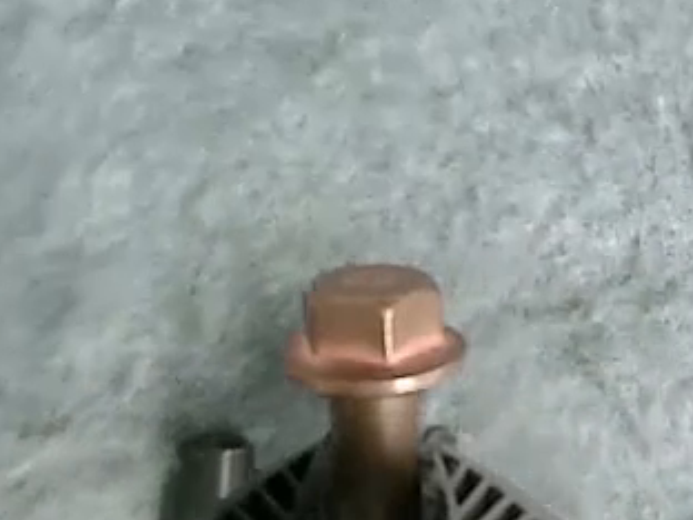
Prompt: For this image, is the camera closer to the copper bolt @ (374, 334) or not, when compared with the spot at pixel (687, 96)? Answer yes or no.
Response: Yes

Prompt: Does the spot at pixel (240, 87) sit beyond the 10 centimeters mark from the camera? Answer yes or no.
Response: Yes

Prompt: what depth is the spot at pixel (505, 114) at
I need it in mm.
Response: 249

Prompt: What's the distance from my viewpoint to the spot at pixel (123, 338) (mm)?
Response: 242

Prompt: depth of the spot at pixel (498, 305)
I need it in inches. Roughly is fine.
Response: 10

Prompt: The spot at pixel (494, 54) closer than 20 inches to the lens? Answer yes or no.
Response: Yes

